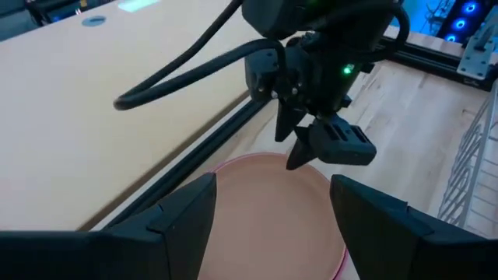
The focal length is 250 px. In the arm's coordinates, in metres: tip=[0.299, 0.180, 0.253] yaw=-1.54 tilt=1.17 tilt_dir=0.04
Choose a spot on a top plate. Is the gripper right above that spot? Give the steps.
Top plate: at (268, 210)
Going straight down, the gripper lands: below the image
Gap right in the image ≈ 0.005 m
Gap up in the image ≈ 0.127 m
Image right, in the arm's axes = (cos(yaw), sin(yaw)) = (cos(-1.54), sin(-1.54)) = (0.031, -1.000)
Image up, in the arm's axes = (-sin(yaw), cos(yaw)) = (1.000, 0.031)
Move = gap right × image right + gap up × image up = 0.005 × (0.031, -1.000) + 0.127 × (1.000, 0.031) = (0.127, -0.001) m
Goal = tip + move = (0.299, 0.180) + (0.127, -0.001) = (0.426, 0.179) m
Distance to move = √(0.127² + (-0.001)²) = 0.127 m
Lined up (within 0.02 m)? 0.127 ≥ 0.02, so no
